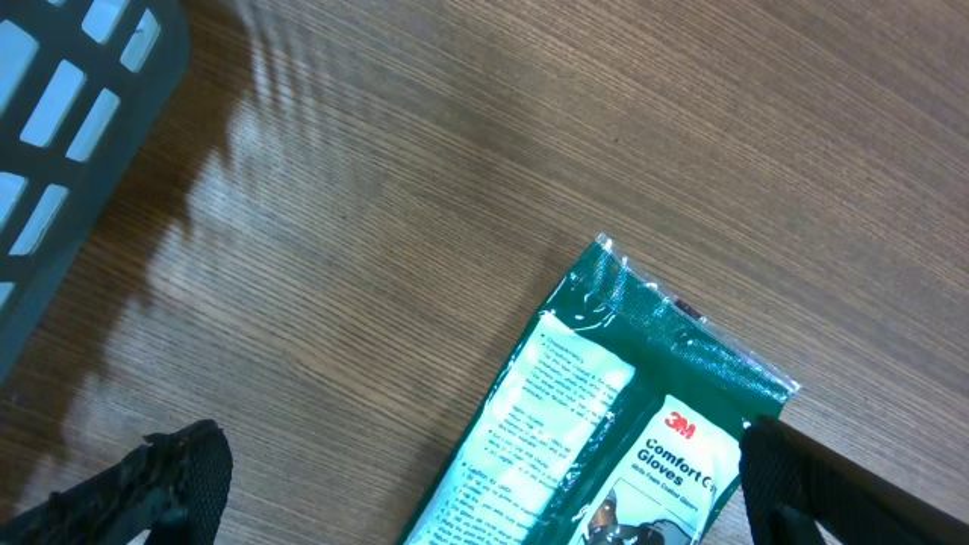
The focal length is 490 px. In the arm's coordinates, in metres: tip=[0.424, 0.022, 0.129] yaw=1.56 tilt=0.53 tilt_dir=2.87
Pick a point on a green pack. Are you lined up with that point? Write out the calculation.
Green pack: at (594, 460)
Going straight down, the gripper lands at: (439, 361)
Offset right in the picture ≈ 0.074 m
Offset up in the picture ≈ -0.047 m
Picture right, in the arm's axes = (cos(yaw), sin(yaw)) = (cos(1.56), sin(1.56)) = (0.011, 1.000)
Picture up, in the arm's axes = (-sin(yaw), cos(yaw)) = (-1.000, 0.011)
Move = offset right × picture right + offset up × picture up = 0.074 × (0.011, 1.000) + (-0.047) × (-1.000, 0.011) = (0.048, 0.073) m
New position = tip + move = (0.424, 0.022) + (0.048, 0.073) = (0.472, 0.095) m
Length of the move = √(0.048² + 0.073²) = 0.087 m
Lined up (within 0.02 m)? 0.087 ≥ 0.02, so no
